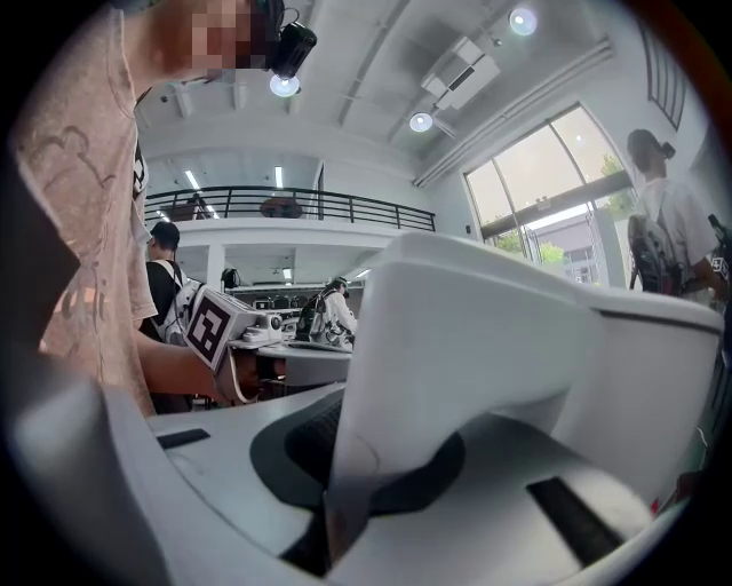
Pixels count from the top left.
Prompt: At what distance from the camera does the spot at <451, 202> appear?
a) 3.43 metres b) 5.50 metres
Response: a

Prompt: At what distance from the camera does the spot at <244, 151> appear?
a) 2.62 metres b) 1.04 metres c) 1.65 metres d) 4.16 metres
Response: a

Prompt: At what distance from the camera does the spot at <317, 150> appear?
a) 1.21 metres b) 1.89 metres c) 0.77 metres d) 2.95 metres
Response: d

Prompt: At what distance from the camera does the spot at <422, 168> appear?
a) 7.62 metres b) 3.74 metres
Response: b

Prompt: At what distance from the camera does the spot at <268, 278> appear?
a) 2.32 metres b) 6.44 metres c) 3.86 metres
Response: c

